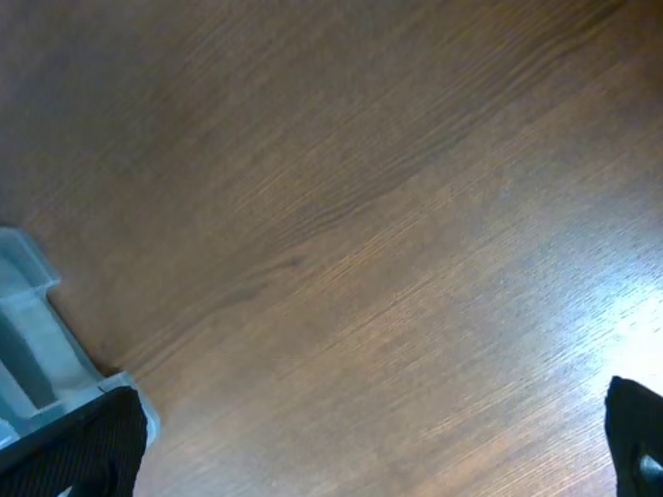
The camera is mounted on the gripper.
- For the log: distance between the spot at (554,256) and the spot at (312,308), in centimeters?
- Roughly 20.0 cm in a straight line.
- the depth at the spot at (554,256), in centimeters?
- I'd estimate 34.0 cm.
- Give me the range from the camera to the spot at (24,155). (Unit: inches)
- It's about 16.5 in away.
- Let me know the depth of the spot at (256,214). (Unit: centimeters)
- I'd say 38.3 cm.
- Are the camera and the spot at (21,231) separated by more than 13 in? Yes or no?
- yes
